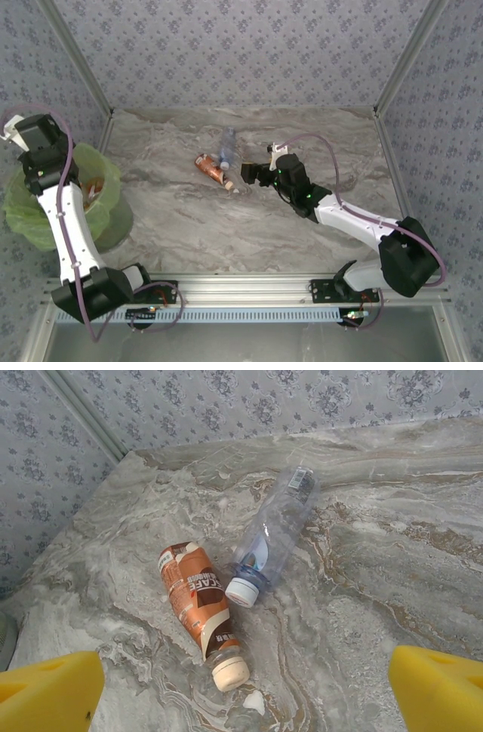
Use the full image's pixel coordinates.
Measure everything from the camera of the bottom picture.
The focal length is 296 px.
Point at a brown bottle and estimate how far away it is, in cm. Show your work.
Location: (198, 600)
Edge pixels: (173, 545), (237, 686)
Size in the image = √((237 - 173)² + (686 - 545)²) = 155 px
Real size ≈ 16.4 cm
Distance from the camera = focal length · real size / size in the image = 296 · 16.4 / 155 = 31.3 cm
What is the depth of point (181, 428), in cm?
62.4
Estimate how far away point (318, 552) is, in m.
0.34
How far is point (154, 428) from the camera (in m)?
0.66
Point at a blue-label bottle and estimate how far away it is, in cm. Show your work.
Location: (275, 532)
Edge pixels: (250, 524), (293, 546)
Size in the image = √((293 - 250)² + (546 - 524)²) = 48 px
Real size ≈ 5.6 cm
Distance from the camera = focal length · real size / size in the image = 296 · 5.6 / 48 = 34.5 cm
